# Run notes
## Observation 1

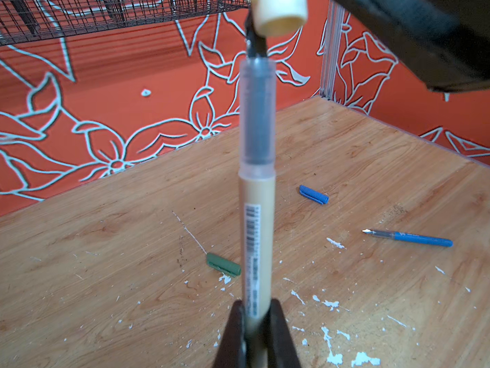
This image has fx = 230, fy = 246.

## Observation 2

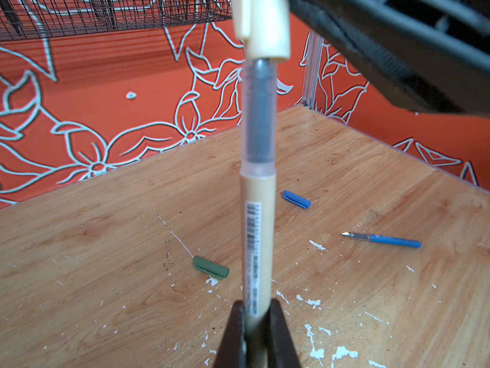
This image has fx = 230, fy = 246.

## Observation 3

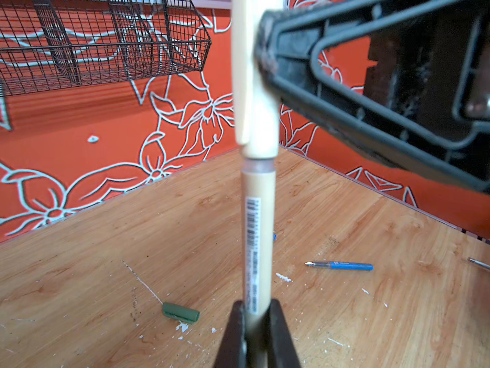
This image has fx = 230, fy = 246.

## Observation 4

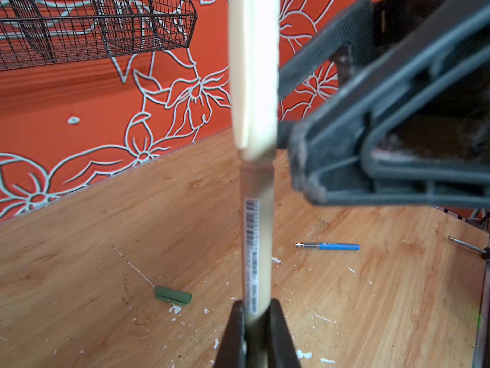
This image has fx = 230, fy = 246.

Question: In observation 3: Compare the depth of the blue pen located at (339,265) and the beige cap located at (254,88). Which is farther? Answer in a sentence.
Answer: Comparing the blue pen located at (339,265) with the beige cap located at (254,88), the object at greater depth is the blue pen.

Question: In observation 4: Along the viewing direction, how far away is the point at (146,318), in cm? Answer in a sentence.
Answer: The depth of the point at (146,318) is 34.6 centimetres.

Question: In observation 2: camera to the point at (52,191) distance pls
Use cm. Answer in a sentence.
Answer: The point at (52,191) appears at a camera distance of 51.1 centimetres.

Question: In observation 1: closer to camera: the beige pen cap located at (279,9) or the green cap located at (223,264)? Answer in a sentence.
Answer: Between the beige pen cap located at (279,9) and the green cap located at (223,264), the one closer to the camera is the beige pen cap.

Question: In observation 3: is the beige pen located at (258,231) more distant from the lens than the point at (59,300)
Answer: no

